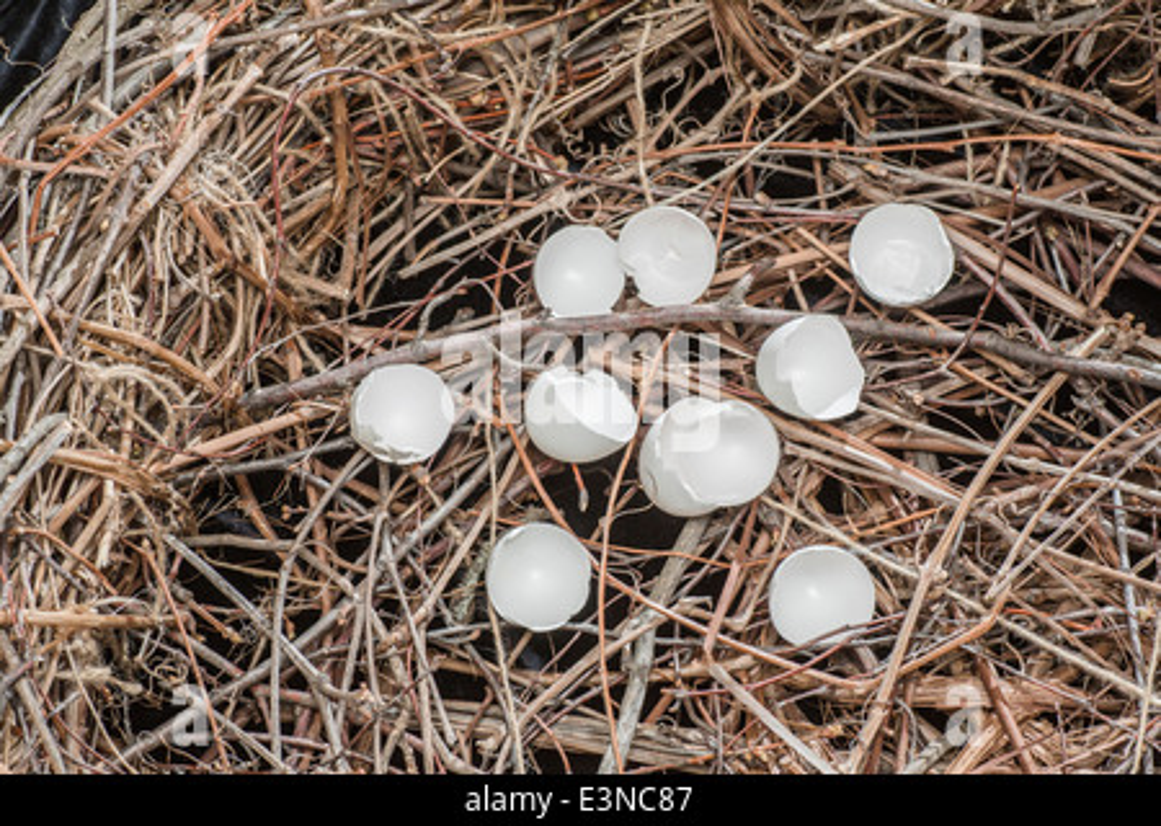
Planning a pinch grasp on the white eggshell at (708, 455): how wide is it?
I'd put it at 44mm.
